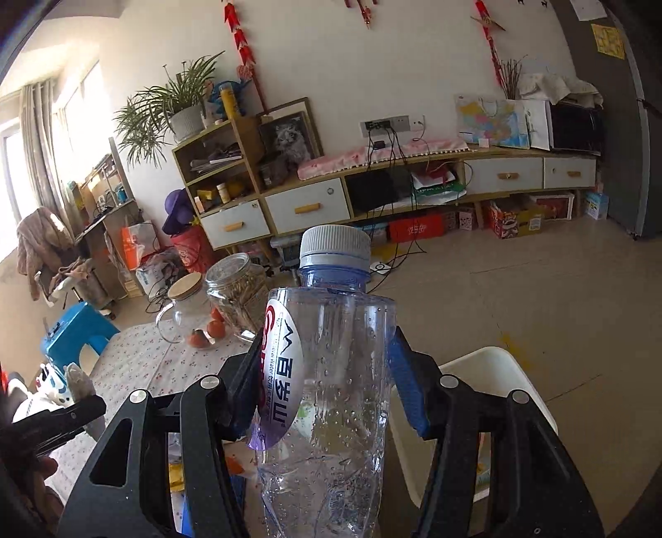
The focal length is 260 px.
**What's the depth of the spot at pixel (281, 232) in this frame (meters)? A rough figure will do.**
about 1.22 meters

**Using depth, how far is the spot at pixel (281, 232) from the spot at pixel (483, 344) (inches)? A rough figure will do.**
about 39 inches

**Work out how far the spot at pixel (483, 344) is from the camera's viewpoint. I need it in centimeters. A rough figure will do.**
about 63 centimeters

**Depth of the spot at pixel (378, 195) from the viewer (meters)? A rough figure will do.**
about 1.11 meters

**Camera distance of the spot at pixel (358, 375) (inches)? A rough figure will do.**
about 3 inches

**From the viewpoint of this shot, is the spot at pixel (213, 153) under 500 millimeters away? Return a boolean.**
false

